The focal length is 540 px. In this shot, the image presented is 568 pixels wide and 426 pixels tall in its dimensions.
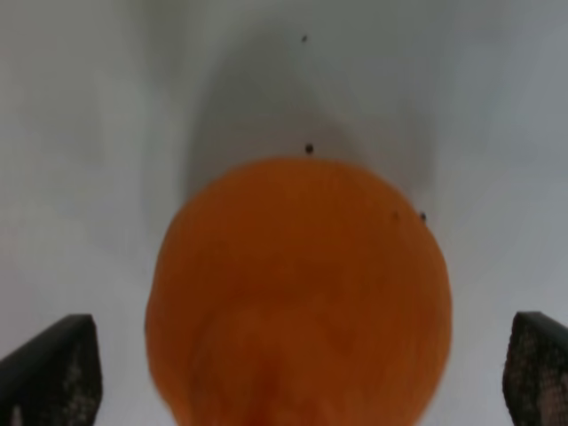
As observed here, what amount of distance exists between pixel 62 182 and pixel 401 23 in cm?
11.5

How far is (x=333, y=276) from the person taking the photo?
0.119 metres

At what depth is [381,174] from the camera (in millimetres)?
165

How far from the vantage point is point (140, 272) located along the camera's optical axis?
18.1 centimetres

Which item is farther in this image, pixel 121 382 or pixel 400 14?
pixel 121 382

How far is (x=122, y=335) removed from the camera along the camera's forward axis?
188 mm

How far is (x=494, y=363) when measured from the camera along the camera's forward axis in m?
0.181

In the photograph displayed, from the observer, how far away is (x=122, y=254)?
18.0 centimetres

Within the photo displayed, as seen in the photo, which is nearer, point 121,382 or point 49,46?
point 49,46

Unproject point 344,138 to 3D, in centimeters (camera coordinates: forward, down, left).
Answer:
(16.4, -2.3, -1.8)

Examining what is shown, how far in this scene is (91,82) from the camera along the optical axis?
165 mm

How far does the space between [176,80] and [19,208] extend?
68mm

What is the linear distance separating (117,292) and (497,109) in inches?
5.27

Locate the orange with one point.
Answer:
[298, 293]

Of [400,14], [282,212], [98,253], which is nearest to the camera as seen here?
[282,212]

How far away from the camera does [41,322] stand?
7.44 inches

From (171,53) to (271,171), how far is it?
5.2 centimetres

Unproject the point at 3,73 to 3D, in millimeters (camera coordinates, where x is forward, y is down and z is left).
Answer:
(167, -43, 86)
